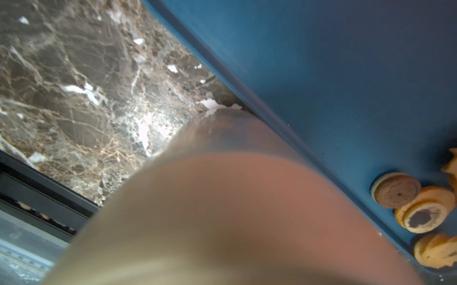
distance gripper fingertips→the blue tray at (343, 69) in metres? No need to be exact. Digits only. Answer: 0.13
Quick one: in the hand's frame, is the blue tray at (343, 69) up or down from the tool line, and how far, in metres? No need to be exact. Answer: 0.08 up
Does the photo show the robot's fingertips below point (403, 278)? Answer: no
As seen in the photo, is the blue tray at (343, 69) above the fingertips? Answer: yes
